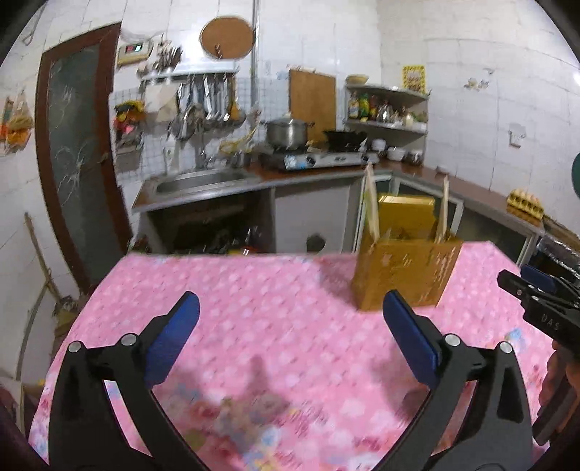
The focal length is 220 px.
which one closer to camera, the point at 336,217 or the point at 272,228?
point at 272,228
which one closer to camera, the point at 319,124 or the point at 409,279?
point at 409,279
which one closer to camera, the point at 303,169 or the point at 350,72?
point at 303,169
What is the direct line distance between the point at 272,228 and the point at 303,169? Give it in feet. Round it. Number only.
1
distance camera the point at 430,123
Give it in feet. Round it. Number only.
5
